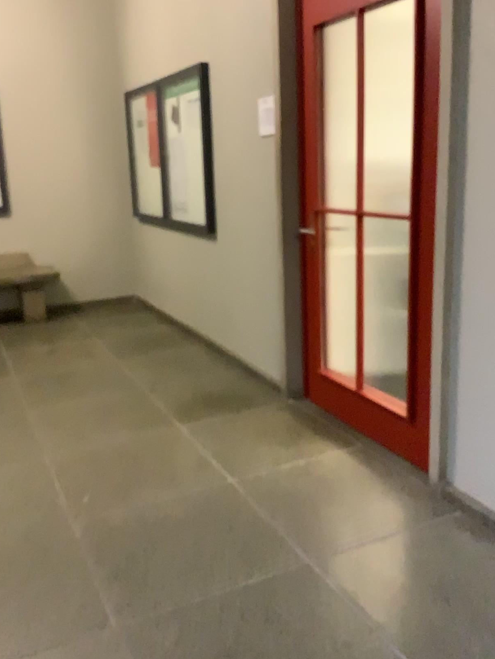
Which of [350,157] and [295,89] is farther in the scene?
[295,89]

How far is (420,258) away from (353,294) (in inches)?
23.7

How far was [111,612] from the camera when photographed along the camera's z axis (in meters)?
2.11

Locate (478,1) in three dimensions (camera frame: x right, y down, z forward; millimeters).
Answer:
(780, -1105, 2165)

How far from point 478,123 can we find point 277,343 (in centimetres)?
197

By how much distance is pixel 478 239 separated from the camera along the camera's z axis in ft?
7.63

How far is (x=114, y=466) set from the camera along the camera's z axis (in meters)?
3.11

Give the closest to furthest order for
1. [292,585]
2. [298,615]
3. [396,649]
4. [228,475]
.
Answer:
[396,649] < [298,615] < [292,585] < [228,475]

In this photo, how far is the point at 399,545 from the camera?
241cm

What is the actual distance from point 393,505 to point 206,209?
8.93ft

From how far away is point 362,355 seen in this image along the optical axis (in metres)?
4.07

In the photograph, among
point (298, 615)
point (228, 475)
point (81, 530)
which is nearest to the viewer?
point (298, 615)

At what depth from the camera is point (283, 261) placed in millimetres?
3742

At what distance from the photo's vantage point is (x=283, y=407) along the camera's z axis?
3.76 meters

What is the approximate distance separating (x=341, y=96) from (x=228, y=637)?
2.34 m

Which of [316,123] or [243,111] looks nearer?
[316,123]

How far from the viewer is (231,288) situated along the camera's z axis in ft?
14.6

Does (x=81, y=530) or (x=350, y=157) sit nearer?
(x=81, y=530)

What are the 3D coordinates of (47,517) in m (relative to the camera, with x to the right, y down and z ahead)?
(-0.81, 0.76, 2.68)

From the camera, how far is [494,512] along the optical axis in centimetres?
243

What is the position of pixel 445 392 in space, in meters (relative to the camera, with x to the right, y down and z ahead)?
(0.78, 0.25, 2.59)

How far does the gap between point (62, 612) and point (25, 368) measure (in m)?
2.74

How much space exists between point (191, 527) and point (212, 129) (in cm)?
287
